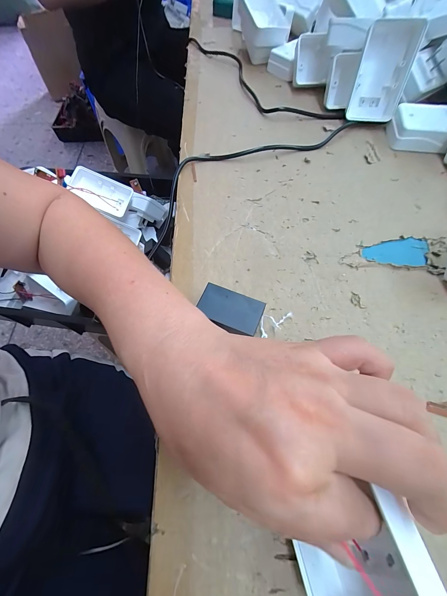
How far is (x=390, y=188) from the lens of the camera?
273 mm

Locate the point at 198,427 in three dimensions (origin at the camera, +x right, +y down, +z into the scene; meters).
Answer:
(-0.010, 0.051, 0.102)

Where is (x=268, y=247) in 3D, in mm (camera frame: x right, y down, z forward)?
(42, -48, 238)

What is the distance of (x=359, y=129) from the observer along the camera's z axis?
1.054 ft

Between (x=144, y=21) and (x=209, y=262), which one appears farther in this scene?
(x=144, y=21)

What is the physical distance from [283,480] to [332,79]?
1.429 ft

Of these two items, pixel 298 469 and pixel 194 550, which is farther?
pixel 194 550

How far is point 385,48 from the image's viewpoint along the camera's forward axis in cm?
27.9

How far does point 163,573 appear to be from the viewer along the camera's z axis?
0.460 ft

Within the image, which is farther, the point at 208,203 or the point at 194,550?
the point at 208,203

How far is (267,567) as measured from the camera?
0.465ft

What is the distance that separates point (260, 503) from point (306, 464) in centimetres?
2.1

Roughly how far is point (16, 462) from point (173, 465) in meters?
0.182

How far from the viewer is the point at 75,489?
30.2 cm

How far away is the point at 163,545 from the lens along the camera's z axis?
0.476ft

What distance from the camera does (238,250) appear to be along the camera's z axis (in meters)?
0.236

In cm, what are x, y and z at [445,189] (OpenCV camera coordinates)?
(23.6, -11.7, 27.3)

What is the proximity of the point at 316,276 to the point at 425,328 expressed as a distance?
0.292ft

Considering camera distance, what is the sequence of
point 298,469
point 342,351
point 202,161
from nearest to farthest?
point 298,469, point 342,351, point 202,161

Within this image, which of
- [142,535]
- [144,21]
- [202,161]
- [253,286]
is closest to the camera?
[253,286]

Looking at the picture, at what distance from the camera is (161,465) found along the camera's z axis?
161 mm

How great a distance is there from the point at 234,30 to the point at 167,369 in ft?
2.167

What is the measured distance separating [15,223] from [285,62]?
0.434 m
